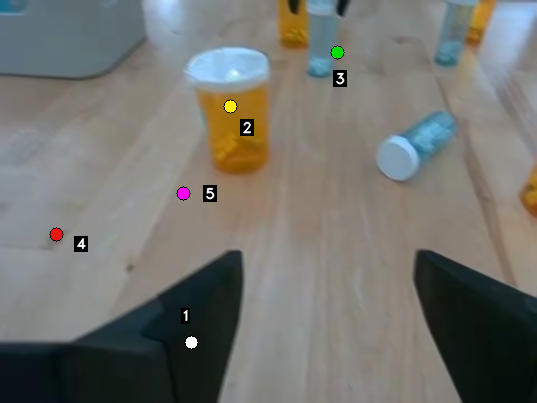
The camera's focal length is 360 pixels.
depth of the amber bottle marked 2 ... 202mm
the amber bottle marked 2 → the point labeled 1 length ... 154mm
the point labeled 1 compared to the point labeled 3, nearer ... the point labeled 1
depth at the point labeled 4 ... 210mm
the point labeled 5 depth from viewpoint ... 228mm
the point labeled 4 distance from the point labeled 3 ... 302mm
